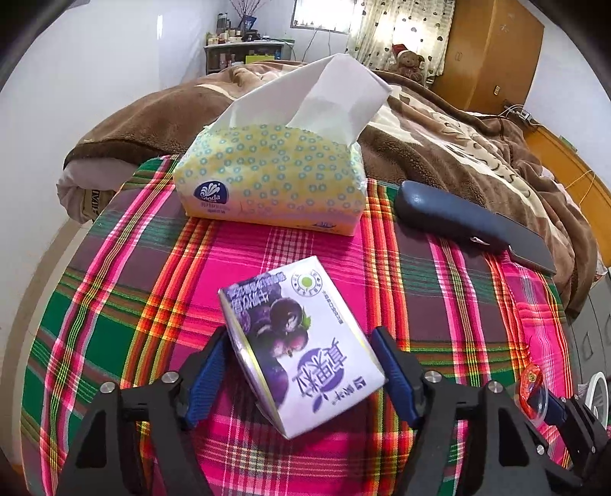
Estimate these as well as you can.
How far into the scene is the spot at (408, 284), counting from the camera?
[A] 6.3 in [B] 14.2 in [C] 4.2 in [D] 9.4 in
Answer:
A
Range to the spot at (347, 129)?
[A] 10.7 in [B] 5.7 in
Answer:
B
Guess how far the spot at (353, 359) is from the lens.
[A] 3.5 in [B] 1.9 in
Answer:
A
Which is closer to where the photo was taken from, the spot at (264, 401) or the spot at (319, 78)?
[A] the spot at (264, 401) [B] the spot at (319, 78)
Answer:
A
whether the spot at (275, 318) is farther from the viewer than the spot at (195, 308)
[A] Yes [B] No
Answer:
B
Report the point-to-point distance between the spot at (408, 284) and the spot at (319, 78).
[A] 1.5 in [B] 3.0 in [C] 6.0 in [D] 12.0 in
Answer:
C
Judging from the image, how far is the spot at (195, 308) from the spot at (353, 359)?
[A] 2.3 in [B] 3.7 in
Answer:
B
